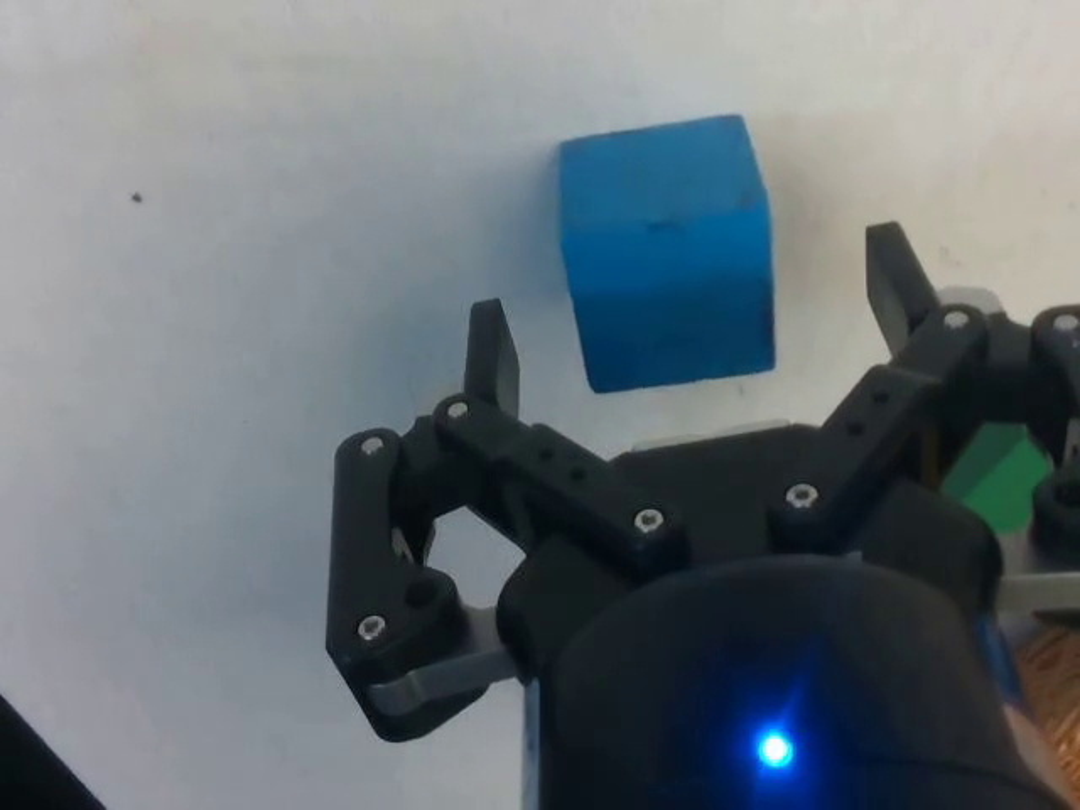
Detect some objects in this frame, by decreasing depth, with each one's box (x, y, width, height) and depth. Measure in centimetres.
green block: [942, 424, 111, 109]; 29.0 cm
blue cube: [560, 116, 215, 276]; 23.7 cm

